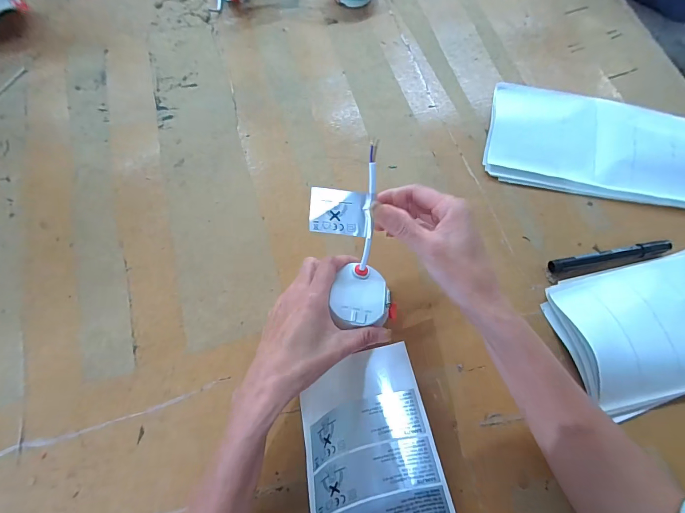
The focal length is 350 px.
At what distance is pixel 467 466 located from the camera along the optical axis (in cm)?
33.3

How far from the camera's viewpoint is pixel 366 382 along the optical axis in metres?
0.342

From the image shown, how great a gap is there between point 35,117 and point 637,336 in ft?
2.452

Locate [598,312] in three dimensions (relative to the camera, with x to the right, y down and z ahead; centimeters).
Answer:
(26.2, 5.8, 35.8)

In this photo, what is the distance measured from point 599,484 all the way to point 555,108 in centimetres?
41.6

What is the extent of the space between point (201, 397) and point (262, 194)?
23.2 cm

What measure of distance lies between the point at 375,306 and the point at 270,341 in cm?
9.8

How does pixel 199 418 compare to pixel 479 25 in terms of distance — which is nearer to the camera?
pixel 199 418

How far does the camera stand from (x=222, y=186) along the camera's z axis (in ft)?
1.388

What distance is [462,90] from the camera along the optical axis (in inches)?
18.64

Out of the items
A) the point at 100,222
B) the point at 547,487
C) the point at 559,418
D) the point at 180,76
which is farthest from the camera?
the point at 180,76

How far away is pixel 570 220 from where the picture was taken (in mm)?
414

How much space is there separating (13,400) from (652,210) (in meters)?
0.737

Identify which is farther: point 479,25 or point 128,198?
point 479,25

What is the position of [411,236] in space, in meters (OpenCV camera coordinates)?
(0.056, -0.016, 0.281)

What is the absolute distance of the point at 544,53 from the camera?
1.627 feet

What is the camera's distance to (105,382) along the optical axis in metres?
0.354

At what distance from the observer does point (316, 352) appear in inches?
10.98

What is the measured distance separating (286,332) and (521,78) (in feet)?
1.538

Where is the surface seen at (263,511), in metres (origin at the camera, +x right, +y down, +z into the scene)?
(-0.073, 0.236, 0.323)

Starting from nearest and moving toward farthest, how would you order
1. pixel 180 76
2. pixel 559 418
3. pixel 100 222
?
1. pixel 559 418
2. pixel 100 222
3. pixel 180 76

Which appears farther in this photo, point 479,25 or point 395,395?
point 479,25

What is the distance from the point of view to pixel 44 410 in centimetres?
34.4
